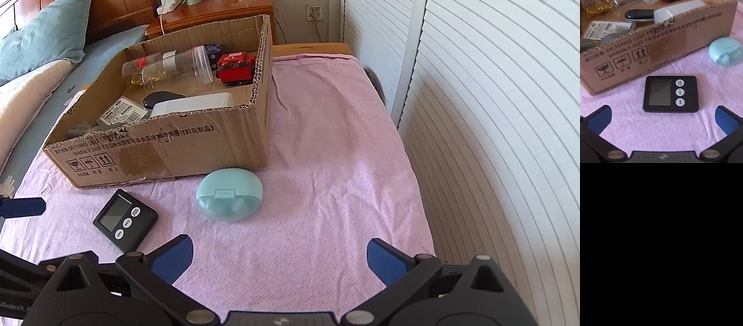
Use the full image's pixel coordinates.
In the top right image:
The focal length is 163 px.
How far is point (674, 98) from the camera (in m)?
0.200
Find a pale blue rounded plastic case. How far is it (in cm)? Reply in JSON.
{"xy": [726, 52], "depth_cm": 22.7}
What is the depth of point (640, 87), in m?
0.220
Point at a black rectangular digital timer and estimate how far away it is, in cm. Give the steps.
Location: (670, 94)
Edge pixels: (644, 94), (697, 94)
Apparent size = 697 - 644 = 53 px
Physical size: about 6.9 cm
Distance from the camera = focal length * physical size / apparent size = 163 * 6.9 / 53 = 21.2 cm
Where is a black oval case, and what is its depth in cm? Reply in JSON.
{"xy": [639, 15], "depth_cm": 25.9}
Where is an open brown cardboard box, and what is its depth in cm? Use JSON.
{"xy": [665, 53], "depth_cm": 22.0}
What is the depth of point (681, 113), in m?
0.196
